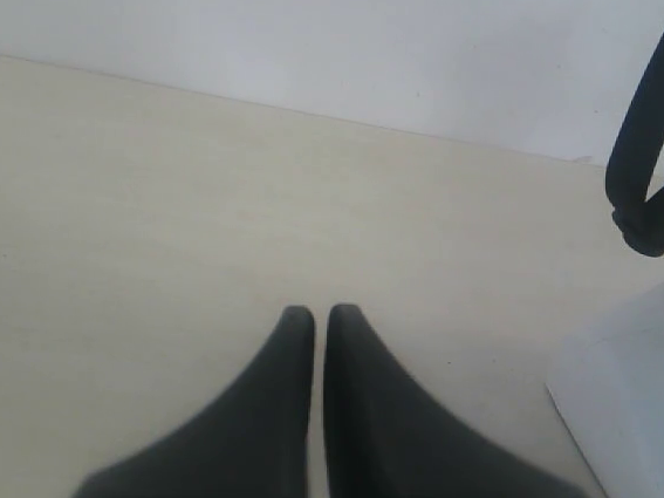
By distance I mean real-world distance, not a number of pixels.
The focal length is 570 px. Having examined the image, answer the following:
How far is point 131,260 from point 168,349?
0.09 metres

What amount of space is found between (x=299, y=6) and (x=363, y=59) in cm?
9.0

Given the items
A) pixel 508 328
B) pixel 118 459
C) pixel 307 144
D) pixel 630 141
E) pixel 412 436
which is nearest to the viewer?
pixel 412 436

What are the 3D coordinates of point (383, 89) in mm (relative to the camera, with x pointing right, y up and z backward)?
(59, 182, -651)

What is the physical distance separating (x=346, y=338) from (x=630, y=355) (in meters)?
0.27

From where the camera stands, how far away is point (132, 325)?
14.22 inches

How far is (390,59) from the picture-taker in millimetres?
629

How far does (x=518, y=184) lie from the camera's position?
62.8cm

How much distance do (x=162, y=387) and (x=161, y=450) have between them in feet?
0.93

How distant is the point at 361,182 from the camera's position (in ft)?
1.85

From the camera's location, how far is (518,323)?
43.4cm

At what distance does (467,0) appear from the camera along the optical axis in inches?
23.25

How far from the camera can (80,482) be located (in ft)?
0.91

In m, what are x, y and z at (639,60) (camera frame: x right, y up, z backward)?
(0.338, 0.207, -0.631)

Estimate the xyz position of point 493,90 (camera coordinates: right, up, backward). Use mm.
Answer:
(184, 181, -653)

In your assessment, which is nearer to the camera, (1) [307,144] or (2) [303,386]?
(2) [303,386]

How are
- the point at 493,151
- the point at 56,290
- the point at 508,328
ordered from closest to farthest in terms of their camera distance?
the point at 56,290
the point at 508,328
the point at 493,151

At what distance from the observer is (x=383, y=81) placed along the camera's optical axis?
645 mm

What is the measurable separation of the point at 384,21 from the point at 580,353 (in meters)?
0.41

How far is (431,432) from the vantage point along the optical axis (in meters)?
0.07

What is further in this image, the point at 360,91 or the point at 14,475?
the point at 360,91

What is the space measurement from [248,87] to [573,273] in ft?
1.29
